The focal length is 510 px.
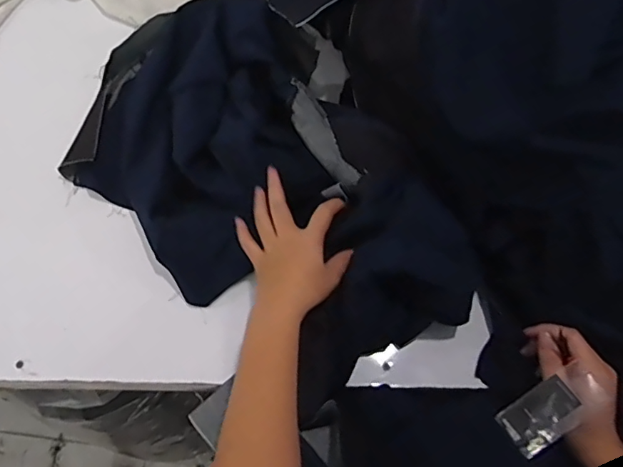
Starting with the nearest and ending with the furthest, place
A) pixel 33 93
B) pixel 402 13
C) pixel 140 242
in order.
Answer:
1. pixel 402 13
2. pixel 140 242
3. pixel 33 93

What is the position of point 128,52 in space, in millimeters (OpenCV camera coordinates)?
(-253, -249, 678)

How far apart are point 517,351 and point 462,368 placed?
2.29 inches

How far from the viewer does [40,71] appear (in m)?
0.673

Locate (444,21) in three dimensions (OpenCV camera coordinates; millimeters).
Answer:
(128, -205, 492)

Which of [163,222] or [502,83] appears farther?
[163,222]

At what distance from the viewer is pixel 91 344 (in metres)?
0.548

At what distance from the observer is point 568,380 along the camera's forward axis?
0.494 m

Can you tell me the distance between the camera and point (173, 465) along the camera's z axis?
1114 millimetres

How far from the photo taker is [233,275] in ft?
1.852

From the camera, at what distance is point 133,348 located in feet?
1.791

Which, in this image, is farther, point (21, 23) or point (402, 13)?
point (21, 23)

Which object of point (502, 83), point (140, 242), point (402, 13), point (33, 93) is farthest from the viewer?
point (33, 93)

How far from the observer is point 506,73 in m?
0.454

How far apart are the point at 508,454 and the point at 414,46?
41.7cm

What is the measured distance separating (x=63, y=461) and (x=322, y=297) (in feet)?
3.171

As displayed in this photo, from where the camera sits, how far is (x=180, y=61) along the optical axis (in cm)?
60.7

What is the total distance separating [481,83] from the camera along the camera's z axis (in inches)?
18.75

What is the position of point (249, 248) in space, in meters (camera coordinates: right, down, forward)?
(-0.068, 0.017, 0.548)

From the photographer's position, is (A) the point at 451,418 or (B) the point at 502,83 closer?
(B) the point at 502,83

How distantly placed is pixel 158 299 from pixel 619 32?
497 millimetres

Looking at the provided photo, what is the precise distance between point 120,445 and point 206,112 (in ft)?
2.551

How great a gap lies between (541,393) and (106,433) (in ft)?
2.716
